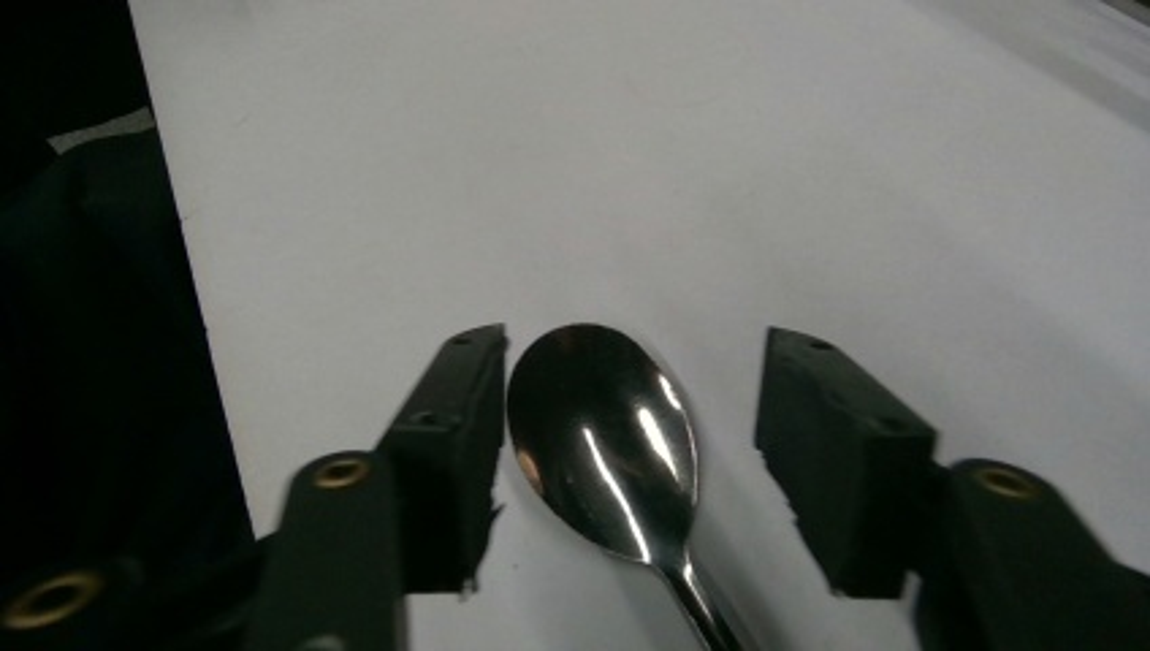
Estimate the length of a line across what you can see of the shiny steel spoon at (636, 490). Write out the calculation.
Physical size: about 3.1 cm
Opposite edges: (554, 511), (696, 475)
Size in pixels = sqrt((696 - 554)^2 + (511 - 475)^2) = 146 px
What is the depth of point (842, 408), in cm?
7.1
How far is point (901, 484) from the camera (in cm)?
6.6
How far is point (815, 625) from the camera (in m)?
0.108
